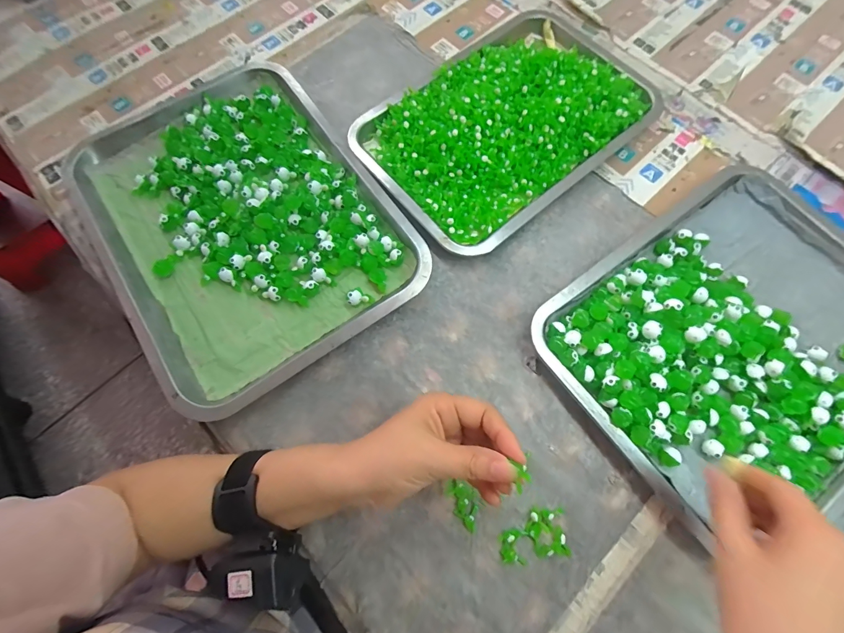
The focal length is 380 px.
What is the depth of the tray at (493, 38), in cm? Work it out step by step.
Edge pixels: (403, 208), (603, 49)
True size ≈ 28.1 cm
Size in the image = √((603 − 403)² + (208 − 49)²) = 256 px
Depth = focal length × true size ÷ size in the image = 380 × 28.1 ÷ 256 = 41.7 cm
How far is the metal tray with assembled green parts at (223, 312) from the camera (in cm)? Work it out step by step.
Edge pixels: (160, 104), (322, 357)
True size ≈ 30.8 cm
Size in the image = √((322 − 160)² + (357 − 104)²) = 300 px
Depth = focal length × true size ÷ size in the image = 380 × 30.8 ÷ 300 = 39.0 cm
